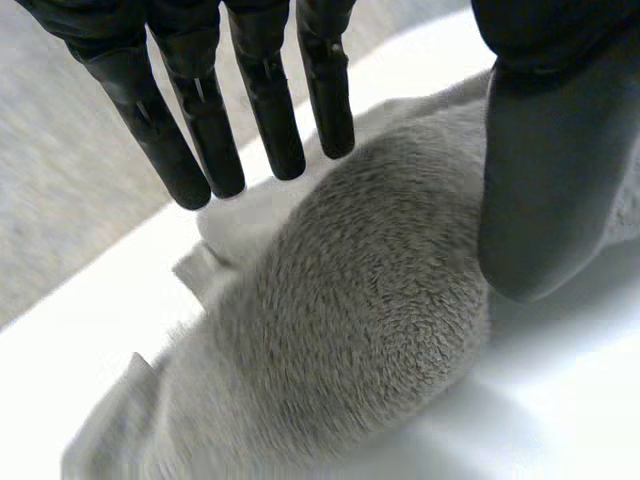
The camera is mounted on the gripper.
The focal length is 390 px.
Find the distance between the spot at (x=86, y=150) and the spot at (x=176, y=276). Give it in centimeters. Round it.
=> 28 cm
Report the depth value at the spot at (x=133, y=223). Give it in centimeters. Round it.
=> 64 cm
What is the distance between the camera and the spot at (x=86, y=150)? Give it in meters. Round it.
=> 0.59 m
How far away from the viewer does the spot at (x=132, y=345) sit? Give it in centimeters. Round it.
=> 40 cm
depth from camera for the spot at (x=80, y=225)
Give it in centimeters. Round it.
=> 60 cm
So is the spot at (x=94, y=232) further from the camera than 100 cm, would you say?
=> No
